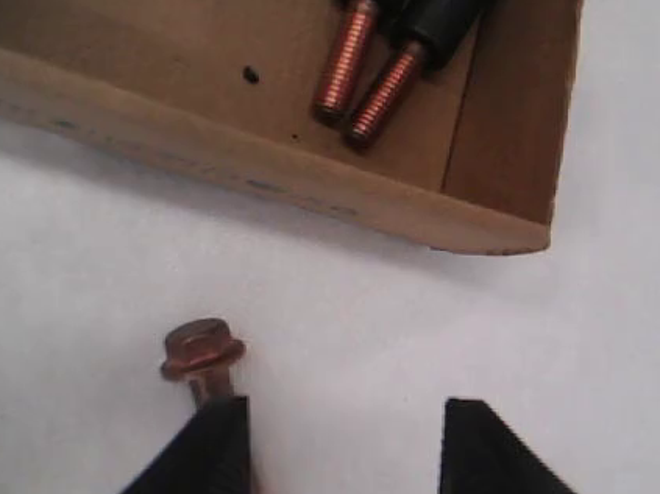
Q: Would you say the spot at x=231, y=326 lies more than 5.3 inches from where the camera is?
A: Yes
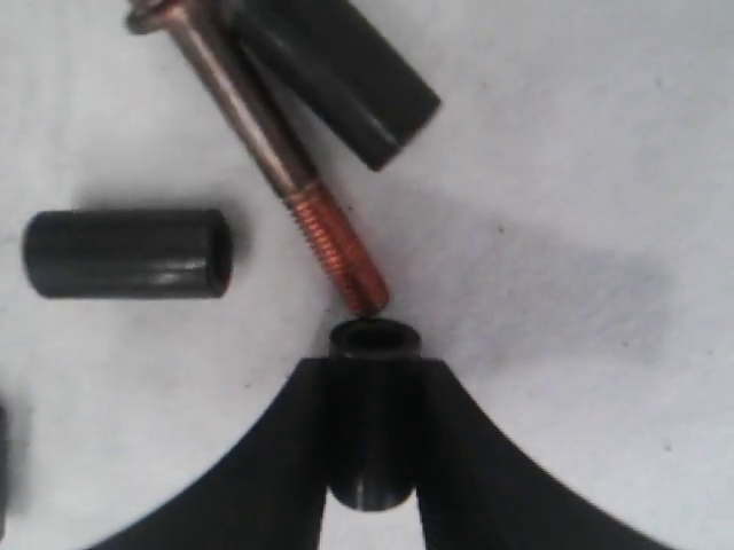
Q: Would you say the black sleeve at pixel x=369, y=460 lies more than 6 inches from where the camera is?
A: No
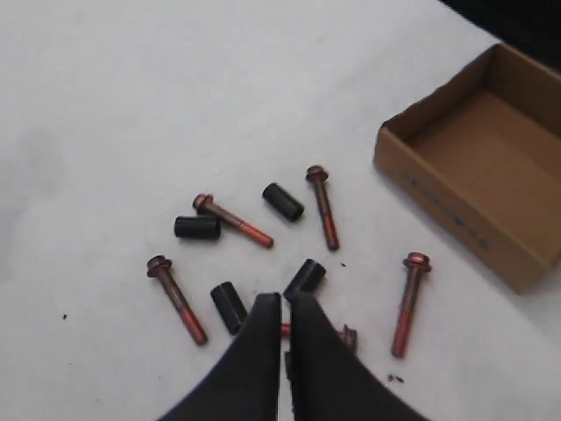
Q: Would you say the box at pixel x=456, y=211 lies more than 6 inches from where the camera is?
A: Yes
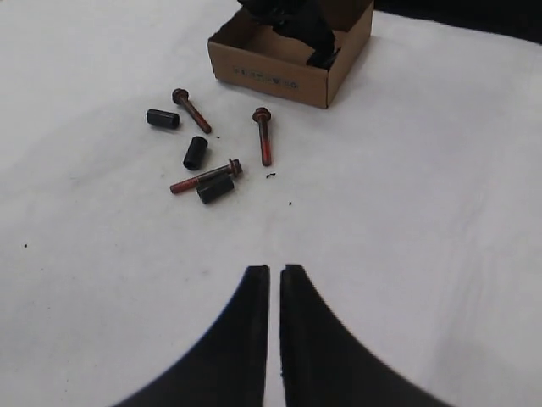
Q: Would you say the loose bolts at pixel x=263, y=136 lies more than 40 inches from where the camera is?
A: No
